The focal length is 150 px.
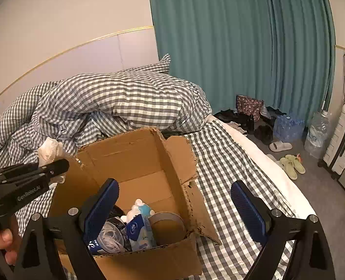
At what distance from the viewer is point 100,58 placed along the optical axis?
110.1 cm

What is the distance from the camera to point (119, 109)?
365mm

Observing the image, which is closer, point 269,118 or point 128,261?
point 128,261

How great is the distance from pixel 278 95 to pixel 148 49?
1.88 metres

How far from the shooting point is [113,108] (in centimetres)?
37.3

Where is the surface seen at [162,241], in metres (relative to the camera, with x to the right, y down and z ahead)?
(-0.022, 0.210, 0.262)

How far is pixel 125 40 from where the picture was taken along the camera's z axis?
3.559 ft

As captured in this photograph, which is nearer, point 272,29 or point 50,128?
point 50,128

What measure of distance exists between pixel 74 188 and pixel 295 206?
20.11 inches

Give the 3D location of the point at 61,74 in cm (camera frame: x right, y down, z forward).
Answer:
(-105.7, -61.9, 104.5)

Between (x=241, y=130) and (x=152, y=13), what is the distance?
150.2 cm

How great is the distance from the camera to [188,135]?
518mm

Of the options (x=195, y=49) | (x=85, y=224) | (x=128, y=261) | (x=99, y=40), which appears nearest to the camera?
(x=85, y=224)

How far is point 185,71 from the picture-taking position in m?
1.43

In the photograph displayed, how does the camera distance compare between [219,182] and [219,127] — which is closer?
[219,182]

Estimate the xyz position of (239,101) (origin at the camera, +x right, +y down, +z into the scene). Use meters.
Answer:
(0.870, -0.507, 1.787)

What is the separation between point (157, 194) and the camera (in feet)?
1.22

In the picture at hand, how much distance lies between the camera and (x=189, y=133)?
523 millimetres

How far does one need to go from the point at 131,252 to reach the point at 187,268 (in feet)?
0.27

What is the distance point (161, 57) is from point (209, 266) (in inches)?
58.44

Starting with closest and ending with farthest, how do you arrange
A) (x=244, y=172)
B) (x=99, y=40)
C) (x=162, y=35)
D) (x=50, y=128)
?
(x=244, y=172) → (x=50, y=128) → (x=99, y=40) → (x=162, y=35)

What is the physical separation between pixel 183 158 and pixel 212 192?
167 mm

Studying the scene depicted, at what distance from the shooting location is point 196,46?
51.35 inches
